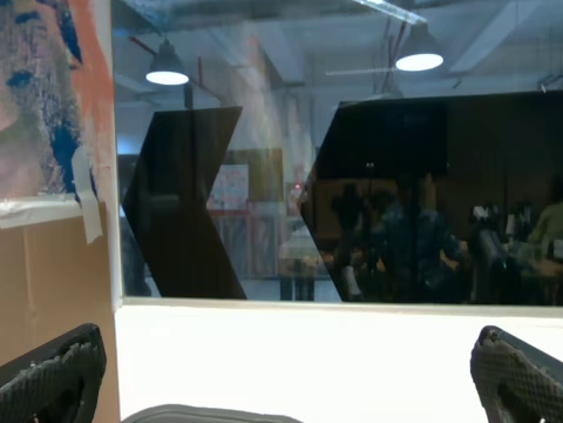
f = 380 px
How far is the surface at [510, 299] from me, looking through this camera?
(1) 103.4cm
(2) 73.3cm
(2) 73.3cm
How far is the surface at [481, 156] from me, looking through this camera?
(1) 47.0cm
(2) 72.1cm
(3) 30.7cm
(2) 72.1cm
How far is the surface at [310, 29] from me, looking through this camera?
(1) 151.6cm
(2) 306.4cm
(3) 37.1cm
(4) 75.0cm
(4) 75.0cm
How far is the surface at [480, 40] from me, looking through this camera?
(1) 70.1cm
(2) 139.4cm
(1) 70.1cm
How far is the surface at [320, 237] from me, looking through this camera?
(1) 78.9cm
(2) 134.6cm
(1) 78.9cm
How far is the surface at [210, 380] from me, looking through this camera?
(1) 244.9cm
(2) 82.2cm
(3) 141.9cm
(2) 82.2cm
